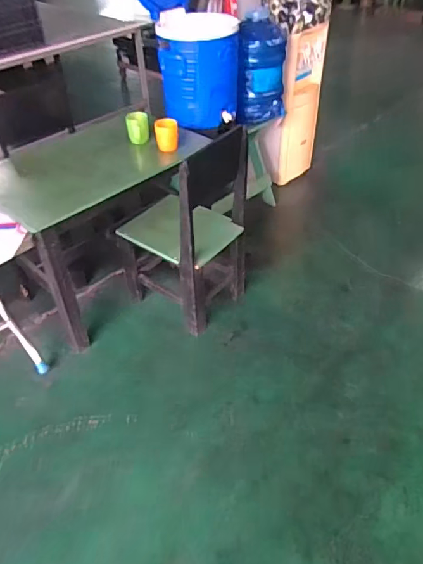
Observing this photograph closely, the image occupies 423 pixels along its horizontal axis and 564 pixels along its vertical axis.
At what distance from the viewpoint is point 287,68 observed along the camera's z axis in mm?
2133

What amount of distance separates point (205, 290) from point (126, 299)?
15.80 inches

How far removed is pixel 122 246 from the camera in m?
1.77

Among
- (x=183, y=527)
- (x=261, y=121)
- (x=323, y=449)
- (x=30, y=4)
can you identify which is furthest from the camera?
(x=30, y=4)

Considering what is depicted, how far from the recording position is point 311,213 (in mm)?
2529

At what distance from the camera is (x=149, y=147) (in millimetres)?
1820

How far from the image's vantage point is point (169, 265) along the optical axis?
1865 millimetres

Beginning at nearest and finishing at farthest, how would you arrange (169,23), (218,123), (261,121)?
(169,23) < (218,123) < (261,121)

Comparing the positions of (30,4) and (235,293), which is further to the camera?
(30,4)

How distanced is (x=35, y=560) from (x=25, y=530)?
97mm

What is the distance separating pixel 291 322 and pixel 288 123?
1.12 meters

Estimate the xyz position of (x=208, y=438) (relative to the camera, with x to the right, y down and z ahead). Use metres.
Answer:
(-0.012, 0.520, 1.480)

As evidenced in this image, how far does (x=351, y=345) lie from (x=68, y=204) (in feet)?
4.01

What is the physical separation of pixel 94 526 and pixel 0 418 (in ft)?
1.69

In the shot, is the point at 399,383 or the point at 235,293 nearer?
the point at 399,383

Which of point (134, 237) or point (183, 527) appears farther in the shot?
point (134, 237)

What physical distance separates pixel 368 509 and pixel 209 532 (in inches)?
18.53

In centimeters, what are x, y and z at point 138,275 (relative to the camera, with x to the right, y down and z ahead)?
(-29.8, -2.7, 183.0)

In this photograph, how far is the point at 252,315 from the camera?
1852 millimetres

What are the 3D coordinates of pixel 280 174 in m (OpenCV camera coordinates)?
(0.386, -0.603, 2.504)

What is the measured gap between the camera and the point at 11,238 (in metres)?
1.41

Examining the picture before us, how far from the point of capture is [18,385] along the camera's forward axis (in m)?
1.65

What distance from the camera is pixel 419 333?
6.181ft
